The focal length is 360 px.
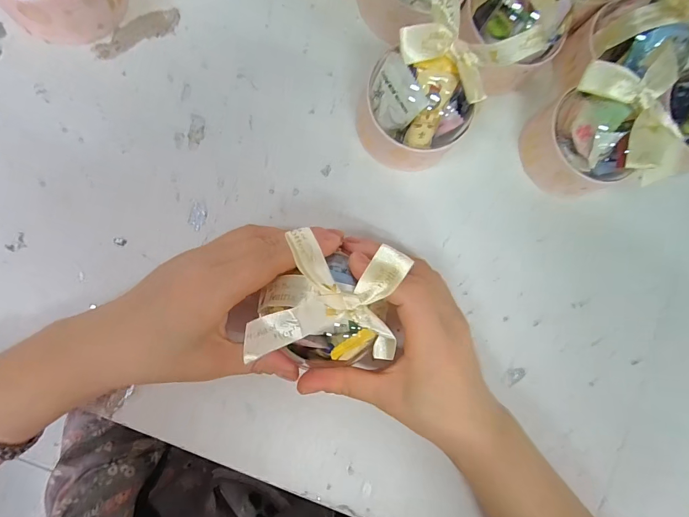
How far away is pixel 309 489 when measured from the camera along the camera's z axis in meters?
0.263

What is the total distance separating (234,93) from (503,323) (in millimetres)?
285

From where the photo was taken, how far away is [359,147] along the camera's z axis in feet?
0.967

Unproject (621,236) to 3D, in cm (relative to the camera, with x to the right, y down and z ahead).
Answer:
(24.3, -2.0, 31.9)

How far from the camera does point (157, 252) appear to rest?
10.33 inches

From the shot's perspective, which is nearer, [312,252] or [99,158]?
[312,252]

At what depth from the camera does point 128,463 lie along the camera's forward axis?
38.9cm

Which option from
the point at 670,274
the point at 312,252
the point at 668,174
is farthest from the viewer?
the point at 670,274

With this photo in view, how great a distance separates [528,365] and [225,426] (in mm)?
241

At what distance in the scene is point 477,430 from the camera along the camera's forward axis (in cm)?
22.1

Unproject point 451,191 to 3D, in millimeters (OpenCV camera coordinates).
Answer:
(88, -55, 298)

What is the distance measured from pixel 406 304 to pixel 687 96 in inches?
12.21

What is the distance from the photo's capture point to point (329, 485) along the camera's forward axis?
0.266 meters

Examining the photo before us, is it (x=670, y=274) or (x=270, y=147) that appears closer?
(x=270, y=147)

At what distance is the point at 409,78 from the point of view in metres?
0.241

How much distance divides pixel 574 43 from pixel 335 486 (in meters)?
0.407

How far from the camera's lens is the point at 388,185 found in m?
0.295

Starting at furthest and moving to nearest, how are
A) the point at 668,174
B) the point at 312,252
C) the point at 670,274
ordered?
the point at 670,274 > the point at 668,174 > the point at 312,252

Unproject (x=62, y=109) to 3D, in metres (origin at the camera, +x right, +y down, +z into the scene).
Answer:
(-0.204, -0.108, 0.262)

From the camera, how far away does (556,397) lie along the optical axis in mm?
299

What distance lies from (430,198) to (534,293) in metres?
0.119

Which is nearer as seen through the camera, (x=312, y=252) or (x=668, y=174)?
(x=312, y=252)
